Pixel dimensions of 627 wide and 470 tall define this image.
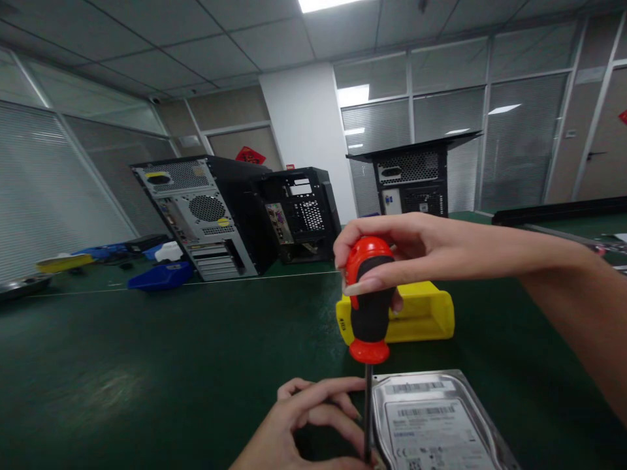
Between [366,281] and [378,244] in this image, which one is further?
[378,244]

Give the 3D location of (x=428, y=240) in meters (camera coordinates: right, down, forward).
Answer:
(0.068, 0.005, 0.112)

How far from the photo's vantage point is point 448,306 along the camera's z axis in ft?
0.793

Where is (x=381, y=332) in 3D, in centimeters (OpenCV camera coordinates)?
(4.5, 8.5, 12.9)

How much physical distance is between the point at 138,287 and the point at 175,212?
302 millimetres

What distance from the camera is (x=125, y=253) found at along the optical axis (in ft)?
4.312

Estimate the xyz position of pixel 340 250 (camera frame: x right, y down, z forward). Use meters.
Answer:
(0.019, 0.014, 0.135)

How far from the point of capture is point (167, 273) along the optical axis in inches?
26.45

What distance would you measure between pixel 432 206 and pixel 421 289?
31.5 centimetres

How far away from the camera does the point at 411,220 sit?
115mm

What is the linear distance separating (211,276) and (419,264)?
667mm

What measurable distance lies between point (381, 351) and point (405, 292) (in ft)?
0.554

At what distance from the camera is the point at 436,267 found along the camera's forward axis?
0.329 feet

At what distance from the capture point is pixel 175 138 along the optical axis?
371.2 centimetres

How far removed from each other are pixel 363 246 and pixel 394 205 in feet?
1.447

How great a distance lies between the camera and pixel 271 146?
3062 millimetres

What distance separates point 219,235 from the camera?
1.915ft

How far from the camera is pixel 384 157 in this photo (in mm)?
472

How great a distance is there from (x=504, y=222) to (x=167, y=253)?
1.391 m
